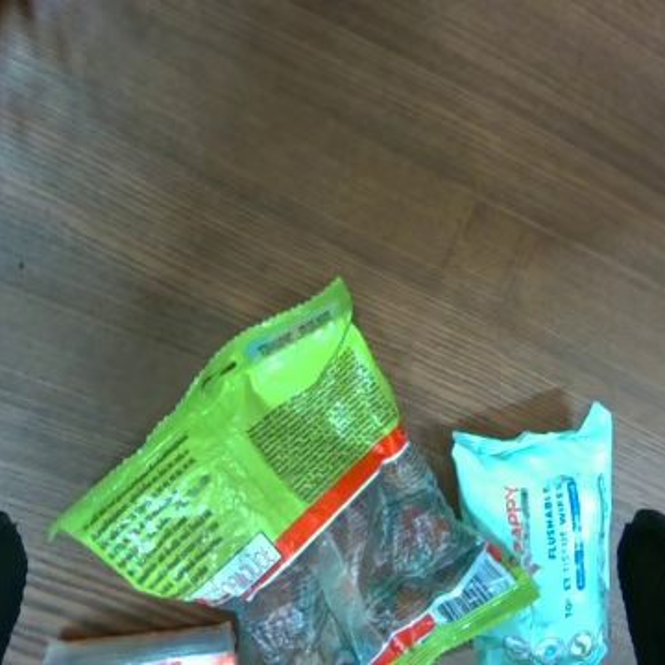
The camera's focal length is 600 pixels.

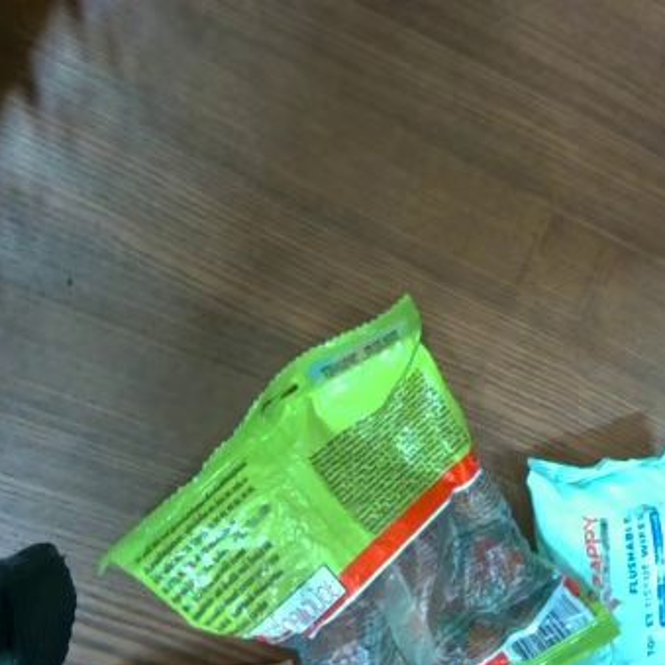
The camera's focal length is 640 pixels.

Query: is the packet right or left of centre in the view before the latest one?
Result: Right
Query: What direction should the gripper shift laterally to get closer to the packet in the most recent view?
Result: Right
